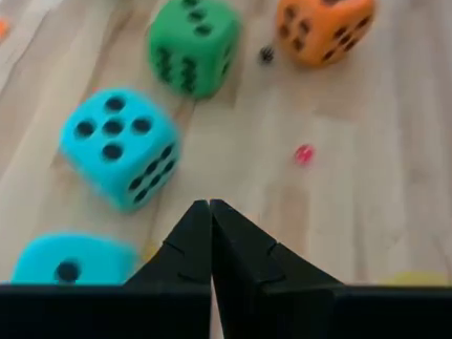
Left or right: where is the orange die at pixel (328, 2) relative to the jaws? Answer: right
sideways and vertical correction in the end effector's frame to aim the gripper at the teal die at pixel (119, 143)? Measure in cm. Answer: left by 5.9 cm, then down by 3.1 cm
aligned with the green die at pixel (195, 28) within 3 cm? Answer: no
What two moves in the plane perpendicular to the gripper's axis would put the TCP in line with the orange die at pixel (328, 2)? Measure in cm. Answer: right by 14.4 cm, then up by 8.3 cm
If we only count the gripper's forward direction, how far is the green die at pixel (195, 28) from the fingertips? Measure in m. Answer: 0.260 m
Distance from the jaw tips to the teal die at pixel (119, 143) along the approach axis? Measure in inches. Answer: 6.5 in
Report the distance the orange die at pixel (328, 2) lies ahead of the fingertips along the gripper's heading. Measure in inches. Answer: 11.3 in
